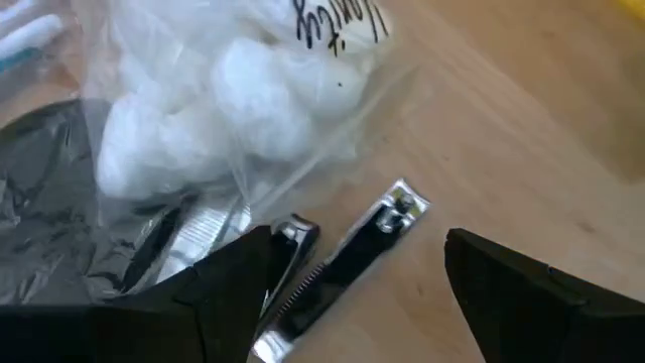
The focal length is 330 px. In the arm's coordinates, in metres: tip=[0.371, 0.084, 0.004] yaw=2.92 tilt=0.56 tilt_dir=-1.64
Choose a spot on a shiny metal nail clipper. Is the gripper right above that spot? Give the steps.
Shiny metal nail clipper: at (347, 263)
Where the gripper would land: (355, 238)
Offset right in the image ≈ -0.003 m
Offset up in the image ≈ -0.009 m
Image right, in the arm's axes = (cos(yaw), sin(yaw)) = (cos(2.92), sin(2.92)) = (-0.976, 0.220)
Image up, in the arm's axes = (-sin(yaw), cos(yaw)) = (-0.220, -0.976)
Move = offset right × image right + offset up × image up = -0.003 × (-0.976, 0.220) + (-0.009) × (-0.220, -0.976) = (0.005, 0.008) m
Target = tip + move = (0.371, 0.084) + (0.005, 0.008) = (0.376, 0.092) m
Length of the move = √(0.005² + 0.008²) = 0.009 m
Lined up (within 0.02 m)? 0.009 < 0.02, so yes
